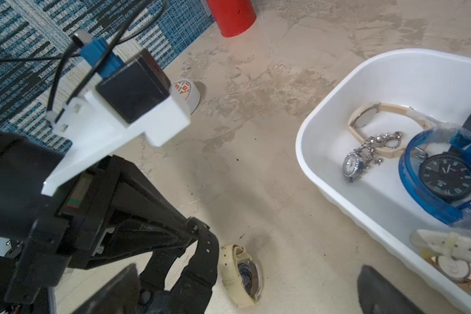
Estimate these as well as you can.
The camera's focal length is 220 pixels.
(1) left or right of the jaws: the white storage box @ (445, 84)
Solution: right
(2) How far to go forward till I'm level with the white storage box @ (445, 84), in cm? Number only.
Solution: 15.9
(3) To point my fingers straight at the white storage box @ (445, 84), up or down in my image?
Solution: up
